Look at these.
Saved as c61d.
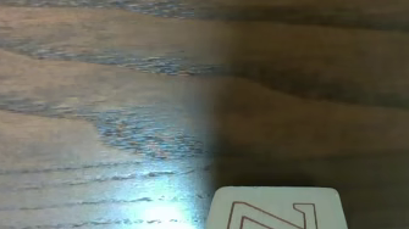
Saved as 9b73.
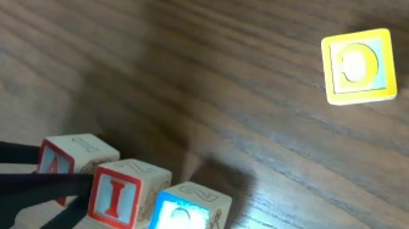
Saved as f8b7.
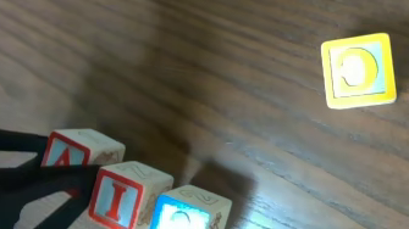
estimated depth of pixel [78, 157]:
22 centimetres.
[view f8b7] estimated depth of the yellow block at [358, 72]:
16 centimetres.
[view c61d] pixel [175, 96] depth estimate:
10 centimetres.
